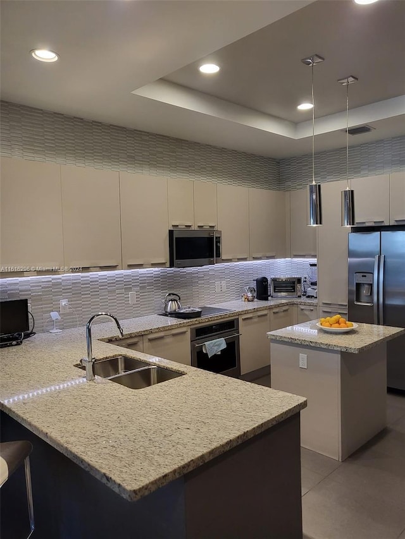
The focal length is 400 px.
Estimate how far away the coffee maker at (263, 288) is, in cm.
509.4
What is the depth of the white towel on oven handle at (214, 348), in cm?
392.6
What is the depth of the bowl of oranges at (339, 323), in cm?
315.2
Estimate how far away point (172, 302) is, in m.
4.16
